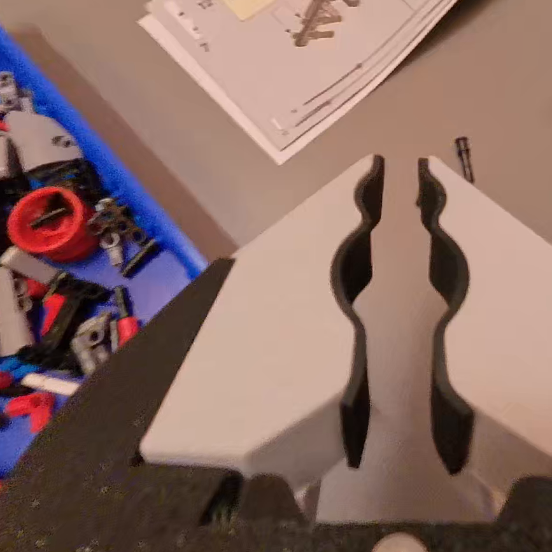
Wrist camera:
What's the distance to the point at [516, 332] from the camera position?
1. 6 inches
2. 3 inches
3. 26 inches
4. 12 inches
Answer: 2. 3 inches
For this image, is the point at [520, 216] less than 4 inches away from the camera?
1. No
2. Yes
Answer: 1. No
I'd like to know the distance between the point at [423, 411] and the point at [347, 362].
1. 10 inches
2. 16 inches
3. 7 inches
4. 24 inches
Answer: 3. 7 inches
